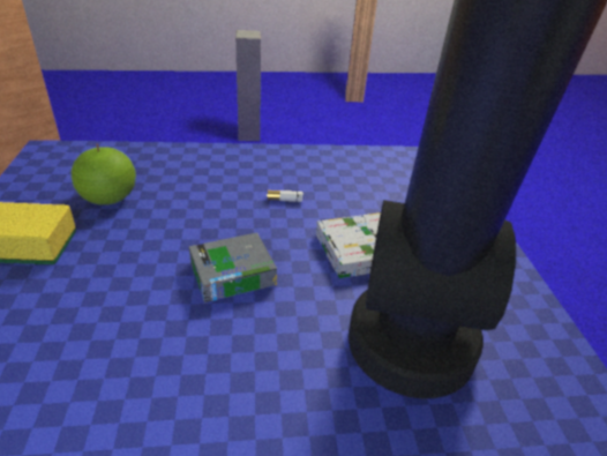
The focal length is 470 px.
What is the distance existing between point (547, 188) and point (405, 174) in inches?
61.76

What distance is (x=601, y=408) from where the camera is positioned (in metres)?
0.431

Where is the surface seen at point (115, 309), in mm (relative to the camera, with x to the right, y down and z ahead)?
(-196, 86, 497)

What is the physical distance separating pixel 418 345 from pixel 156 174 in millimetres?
476

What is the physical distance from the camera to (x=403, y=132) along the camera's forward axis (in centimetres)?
241.9

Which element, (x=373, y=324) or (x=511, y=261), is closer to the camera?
(x=511, y=261)

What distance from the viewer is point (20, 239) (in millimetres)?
524

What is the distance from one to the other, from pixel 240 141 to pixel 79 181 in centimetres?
165.6

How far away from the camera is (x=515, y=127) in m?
0.267

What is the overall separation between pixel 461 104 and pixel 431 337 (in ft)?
0.736

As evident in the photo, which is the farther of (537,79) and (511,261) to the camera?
(511,261)

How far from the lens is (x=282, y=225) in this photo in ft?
2.074

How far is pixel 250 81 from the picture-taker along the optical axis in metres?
2.057

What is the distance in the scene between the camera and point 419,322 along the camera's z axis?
408mm

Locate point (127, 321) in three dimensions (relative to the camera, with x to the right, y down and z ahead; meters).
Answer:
(-0.179, 0.095, 0.485)

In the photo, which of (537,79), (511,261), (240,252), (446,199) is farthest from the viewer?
(240,252)

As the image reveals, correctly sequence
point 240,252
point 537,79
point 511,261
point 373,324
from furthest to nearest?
point 240,252 > point 373,324 > point 511,261 > point 537,79

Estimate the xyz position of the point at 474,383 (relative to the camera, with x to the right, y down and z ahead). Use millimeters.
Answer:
(164, 149, 446)

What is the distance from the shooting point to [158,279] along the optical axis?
0.536 m

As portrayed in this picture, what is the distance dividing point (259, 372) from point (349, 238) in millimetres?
209

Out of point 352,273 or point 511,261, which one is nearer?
point 511,261

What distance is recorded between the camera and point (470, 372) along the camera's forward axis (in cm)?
42.7

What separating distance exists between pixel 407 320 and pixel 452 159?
0.559ft
